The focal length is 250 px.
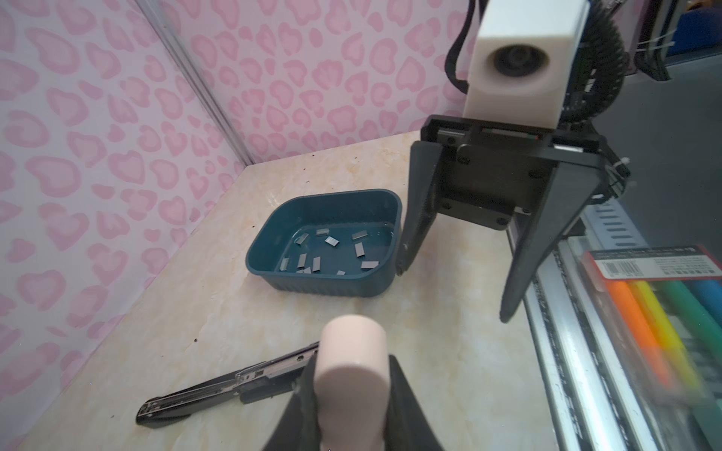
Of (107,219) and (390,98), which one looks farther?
(390,98)

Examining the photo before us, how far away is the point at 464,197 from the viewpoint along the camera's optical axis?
18.9 centimetres

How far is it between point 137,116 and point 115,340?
0.465m

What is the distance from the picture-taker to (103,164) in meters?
0.534

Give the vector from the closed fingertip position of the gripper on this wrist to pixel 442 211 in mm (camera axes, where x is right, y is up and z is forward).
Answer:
(75, 61, 111)

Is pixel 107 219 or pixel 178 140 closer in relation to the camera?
pixel 107 219

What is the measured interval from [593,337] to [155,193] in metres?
0.830

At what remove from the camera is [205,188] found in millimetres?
745

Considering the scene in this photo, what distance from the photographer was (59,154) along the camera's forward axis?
18.71 inches

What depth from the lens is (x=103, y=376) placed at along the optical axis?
0.422 meters

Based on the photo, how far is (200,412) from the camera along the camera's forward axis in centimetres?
32.6

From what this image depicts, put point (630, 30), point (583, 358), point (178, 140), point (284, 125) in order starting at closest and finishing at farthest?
point (583, 358) < point (630, 30) < point (178, 140) < point (284, 125)

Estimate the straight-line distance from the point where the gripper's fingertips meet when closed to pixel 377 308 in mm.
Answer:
257

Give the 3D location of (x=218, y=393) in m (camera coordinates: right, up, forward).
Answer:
(-0.162, -0.193, 0.308)

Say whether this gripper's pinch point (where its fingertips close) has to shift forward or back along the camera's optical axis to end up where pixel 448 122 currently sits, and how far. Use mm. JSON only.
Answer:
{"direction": "forward", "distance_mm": 76}

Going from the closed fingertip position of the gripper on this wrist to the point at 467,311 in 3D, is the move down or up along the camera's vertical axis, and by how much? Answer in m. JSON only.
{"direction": "down", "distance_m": 0.045}

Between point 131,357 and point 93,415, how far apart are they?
78 mm

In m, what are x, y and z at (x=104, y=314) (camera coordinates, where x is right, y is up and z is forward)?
(-0.505, -0.172, 0.517)

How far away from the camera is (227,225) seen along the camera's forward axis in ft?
2.064

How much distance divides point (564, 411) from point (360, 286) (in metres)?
0.216

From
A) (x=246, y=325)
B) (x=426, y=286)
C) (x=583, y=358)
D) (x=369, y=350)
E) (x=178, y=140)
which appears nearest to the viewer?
(x=369, y=350)

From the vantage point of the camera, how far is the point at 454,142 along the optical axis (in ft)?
0.552

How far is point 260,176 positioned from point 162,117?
26.8cm

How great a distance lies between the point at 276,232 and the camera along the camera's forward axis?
18.38 inches

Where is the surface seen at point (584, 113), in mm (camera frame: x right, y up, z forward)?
(135, 60, 146)

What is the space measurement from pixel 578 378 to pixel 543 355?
1.10 inches
